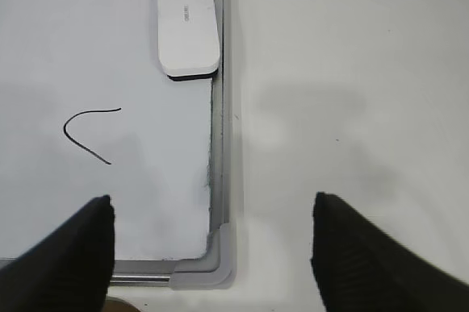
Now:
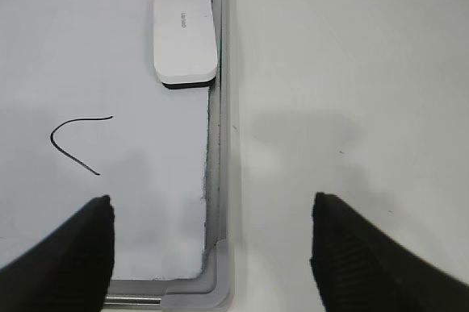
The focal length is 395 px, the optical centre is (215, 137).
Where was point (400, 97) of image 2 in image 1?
[396, 85]
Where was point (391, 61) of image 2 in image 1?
[387, 49]
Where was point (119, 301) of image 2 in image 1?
[131, 279]
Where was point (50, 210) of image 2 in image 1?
[66, 197]
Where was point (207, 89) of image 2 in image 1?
[210, 80]
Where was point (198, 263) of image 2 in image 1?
[203, 244]
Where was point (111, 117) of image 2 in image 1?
[119, 109]
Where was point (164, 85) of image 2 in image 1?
[169, 77]
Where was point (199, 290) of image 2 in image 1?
[204, 269]
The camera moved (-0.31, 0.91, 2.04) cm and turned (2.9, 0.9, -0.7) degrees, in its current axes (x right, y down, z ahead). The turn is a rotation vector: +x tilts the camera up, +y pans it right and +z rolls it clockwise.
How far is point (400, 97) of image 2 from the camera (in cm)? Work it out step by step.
Same point in image 1: (396, 85)
Lens distortion: small
Without the rotation = (396, 85) rotated by (-2.9, -0.9, 0.7) degrees = (388, 108)
Disparity in x = 388 - 400 = -12 px
Pixels from centre = 388 - 215 = 173 px
Depth = (focal length * move right - pixels from centre * move ahead) / disparity = (395 * (-0.31) - 173 * 2.04) / (-12) = (-122.45 - 352.92) / (-12) = -475.37 / (-12) = 39.6 cm
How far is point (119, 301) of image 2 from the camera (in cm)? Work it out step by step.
Same point in image 1: (131, 279)
Lens distortion: small
Without the rotation = (131, 279) rotated by (-2.9, -0.9, 0.7) degrees = (121, 301)
Disparity in x = 121 - 119 = 2 px, too small to triangulate
Depth by eye: about 27.4 cm
